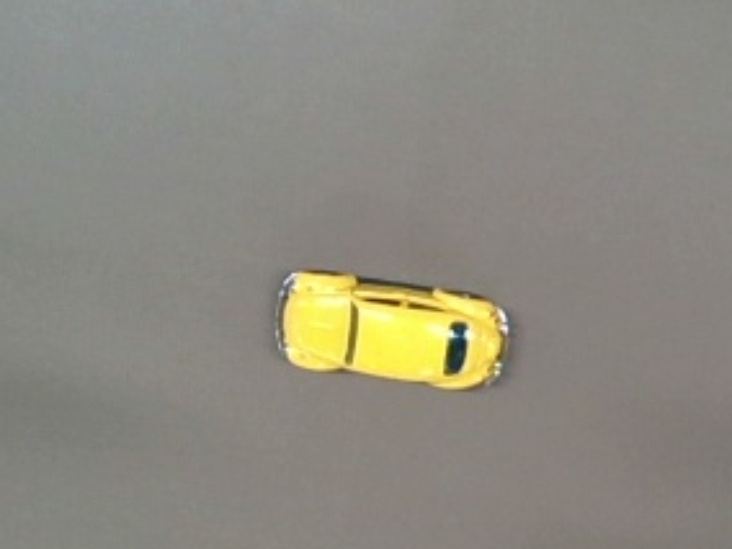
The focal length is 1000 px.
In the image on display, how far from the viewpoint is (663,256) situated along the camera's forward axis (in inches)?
18.68

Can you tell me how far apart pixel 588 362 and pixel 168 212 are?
8.74 inches

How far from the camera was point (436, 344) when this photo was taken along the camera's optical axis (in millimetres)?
464

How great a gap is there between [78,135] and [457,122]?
0.615ft

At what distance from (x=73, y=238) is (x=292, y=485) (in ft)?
0.55

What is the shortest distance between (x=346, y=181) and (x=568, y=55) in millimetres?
122

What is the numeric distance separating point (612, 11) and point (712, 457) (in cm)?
22.4

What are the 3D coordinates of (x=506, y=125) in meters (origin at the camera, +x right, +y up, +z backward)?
(0.068, 0.071, -0.480)

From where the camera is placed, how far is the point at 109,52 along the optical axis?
509 millimetres

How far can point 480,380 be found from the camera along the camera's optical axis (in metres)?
0.48

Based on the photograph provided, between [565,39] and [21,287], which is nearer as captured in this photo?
[565,39]

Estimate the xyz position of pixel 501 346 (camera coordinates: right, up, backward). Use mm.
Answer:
(67, -35, -483)

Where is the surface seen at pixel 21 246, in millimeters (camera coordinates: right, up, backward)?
(-172, 13, -531)

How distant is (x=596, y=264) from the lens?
0.48 metres

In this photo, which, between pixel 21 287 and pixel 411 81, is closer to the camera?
pixel 411 81

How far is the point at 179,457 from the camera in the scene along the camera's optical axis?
0.53 m

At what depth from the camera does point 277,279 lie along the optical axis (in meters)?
0.51

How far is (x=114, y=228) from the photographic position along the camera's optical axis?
20.53 inches

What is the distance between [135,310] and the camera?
52.6 cm

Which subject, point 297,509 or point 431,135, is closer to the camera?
point 431,135
